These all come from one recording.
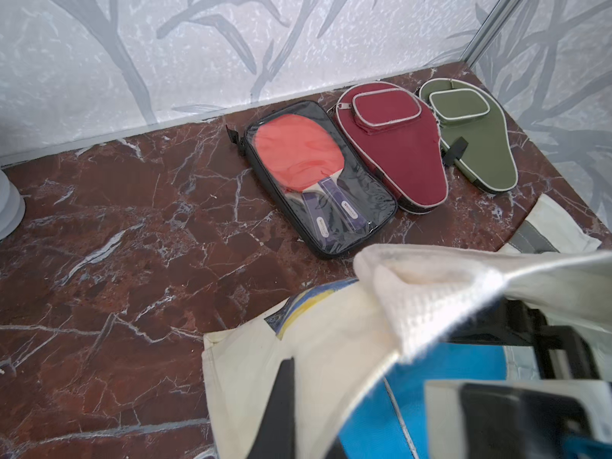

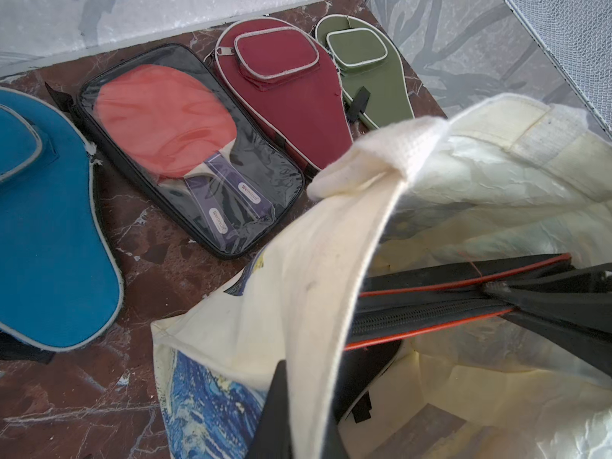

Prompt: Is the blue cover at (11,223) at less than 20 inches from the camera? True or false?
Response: True

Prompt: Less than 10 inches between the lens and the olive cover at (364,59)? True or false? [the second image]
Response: False

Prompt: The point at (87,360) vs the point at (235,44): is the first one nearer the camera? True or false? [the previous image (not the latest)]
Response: True

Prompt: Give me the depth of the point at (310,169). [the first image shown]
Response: 17.6 inches

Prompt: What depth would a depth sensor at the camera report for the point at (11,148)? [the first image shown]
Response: 15.7 inches

